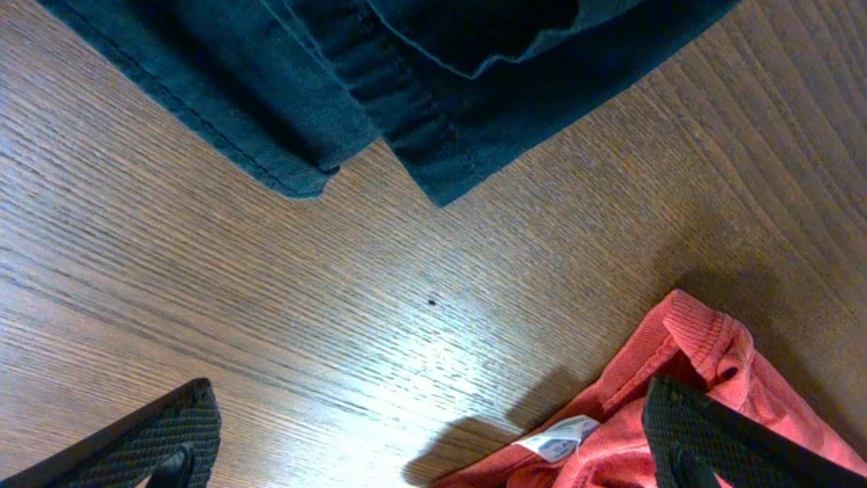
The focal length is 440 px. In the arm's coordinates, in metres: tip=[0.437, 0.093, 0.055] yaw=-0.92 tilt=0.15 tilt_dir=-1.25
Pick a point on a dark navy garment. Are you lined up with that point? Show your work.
Dark navy garment: pixel (295, 79)
Where the gripper would land: (405, 253)
Offset right in the picture: about -0.023 m
Offset up in the picture: about 0.062 m
Picture right, in the arm's axes = (cos(yaw), sin(yaw)) = (cos(-0.92), sin(-0.92)) = (0.606, -0.796)
Picture up, in the arm's axes = (-sin(yaw), cos(yaw)) = (0.796, 0.606)
Move = offset right * picture right + offset up * picture up = -0.023 * (0.606, -0.796) + 0.062 * (0.796, 0.606) = (0.035, 0.056) m
New position = tip + move = (0.437, 0.093) + (0.035, 0.056) = (0.472, 0.149) m
Distance to move = sqrt(0.035^2 + 0.056^2) = 0.066 m
Lined up (within 0.02 m)? 0.066 >= 0.02, so no
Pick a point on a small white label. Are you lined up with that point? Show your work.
Small white label: pixel (558, 441)
Where the gripper would land: (405, 253)
Offset right in the picture: about 0.068 m
Offset up in the picture: about -0.101 m
Picture right, in the arm's axes = (cos(yaw), sin(yaw)) = (cos(-0.92), sin(-0.92)) = (0.606, -0.796)
Picture up, in the arm's axes = (-sin(yaw), cos(yaw)) = (0.796, 0.606)
Move = offset right * picture right + offset up * picture up = 0.068 * (0.606, -0.796) + (-0.101) * (0.796, 0.606) = (-0.039, -0.115) m
New position = tip + move = (0.437, 0.093) + (-0.039, -0.115) = (0.398, -0.022) m
Distance to move = sqrt((-0.039)^2 + (-0.115)^2) = 0.121 m
Lined up (within 0.02 m)? 0.121 >= 0.02, so no
